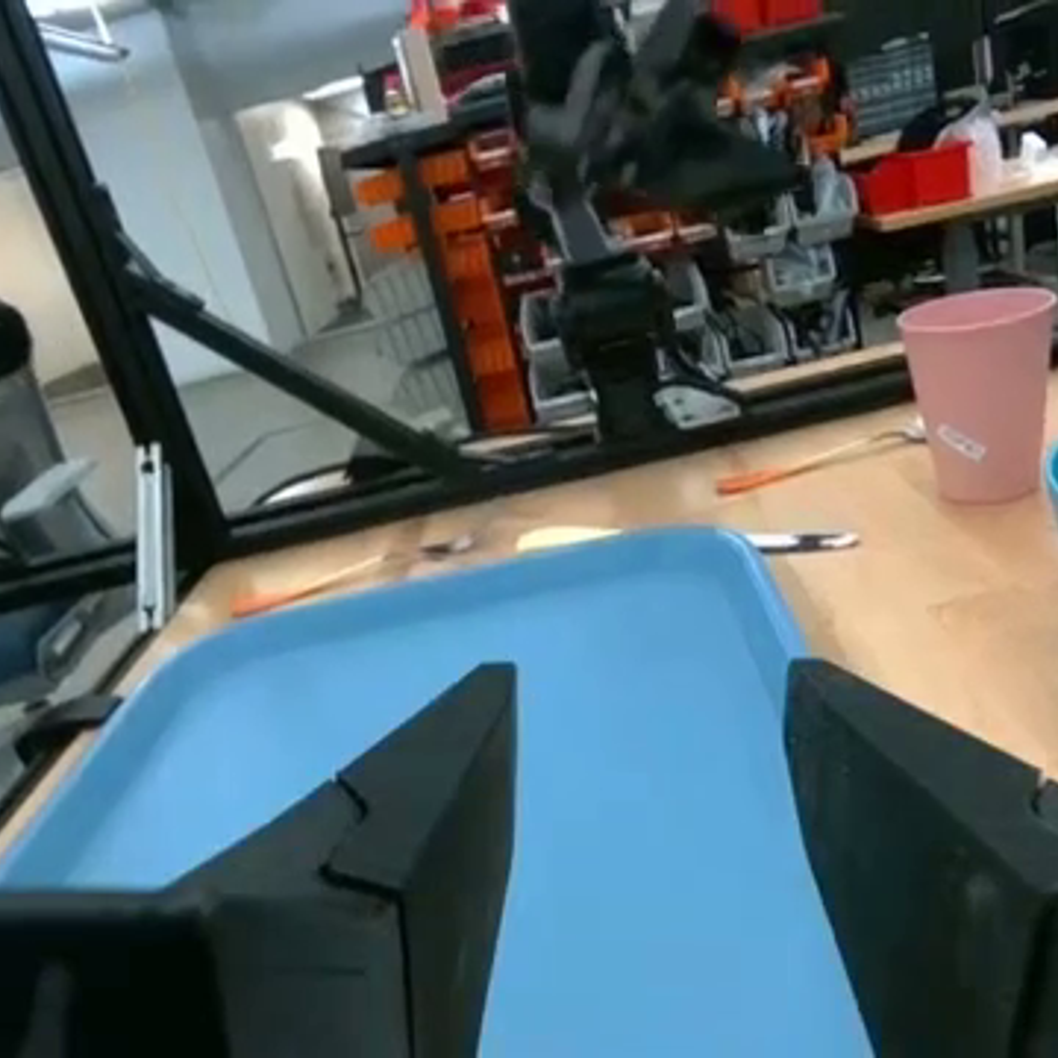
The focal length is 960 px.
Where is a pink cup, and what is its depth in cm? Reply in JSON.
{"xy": [980, 336], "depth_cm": 49.2}
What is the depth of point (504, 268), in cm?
257.5
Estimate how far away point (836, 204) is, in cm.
211.3
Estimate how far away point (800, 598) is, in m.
0.490
